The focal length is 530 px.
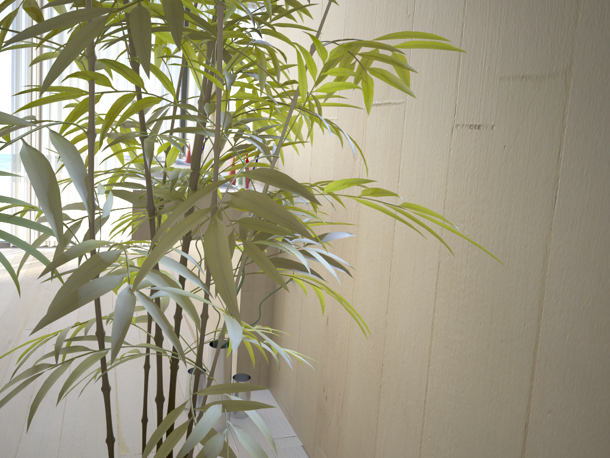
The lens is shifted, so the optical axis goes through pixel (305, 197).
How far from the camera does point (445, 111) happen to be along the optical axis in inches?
40.8

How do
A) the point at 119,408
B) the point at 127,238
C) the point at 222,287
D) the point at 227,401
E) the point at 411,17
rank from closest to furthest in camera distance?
the point at 222,287 → the point at 227,401 → the point at 411,17 → the point at 119,408 → the point at 127,238

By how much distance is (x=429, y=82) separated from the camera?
109 centimetres

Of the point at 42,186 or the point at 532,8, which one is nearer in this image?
the point at 42,186

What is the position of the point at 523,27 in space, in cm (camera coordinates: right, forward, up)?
(35, 85, 27)

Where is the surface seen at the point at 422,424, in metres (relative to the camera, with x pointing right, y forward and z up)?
(0.24, 1.09, -0.47)

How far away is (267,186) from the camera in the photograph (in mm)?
697

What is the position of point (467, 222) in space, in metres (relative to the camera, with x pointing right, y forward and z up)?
(0.30, 0.97, -0.05)

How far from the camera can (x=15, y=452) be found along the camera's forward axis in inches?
62.0

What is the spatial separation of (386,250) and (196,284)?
689 mm

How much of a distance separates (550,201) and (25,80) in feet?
13.1

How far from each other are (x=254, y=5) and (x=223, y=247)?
2183 mm

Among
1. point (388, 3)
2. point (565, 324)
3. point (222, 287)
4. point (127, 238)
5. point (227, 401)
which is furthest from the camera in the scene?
point (127, 238)

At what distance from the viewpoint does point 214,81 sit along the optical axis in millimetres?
589

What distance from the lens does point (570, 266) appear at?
0.75 m

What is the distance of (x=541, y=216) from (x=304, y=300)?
1047mm

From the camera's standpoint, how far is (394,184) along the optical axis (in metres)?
1.21

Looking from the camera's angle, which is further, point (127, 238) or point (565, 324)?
point (127, 238)

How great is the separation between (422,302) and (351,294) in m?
0.34

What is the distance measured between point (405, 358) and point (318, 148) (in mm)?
731

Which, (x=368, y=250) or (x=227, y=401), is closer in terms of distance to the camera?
(x=227, y=401)

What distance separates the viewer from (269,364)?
6.77 feet

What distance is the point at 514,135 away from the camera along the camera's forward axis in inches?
33.9
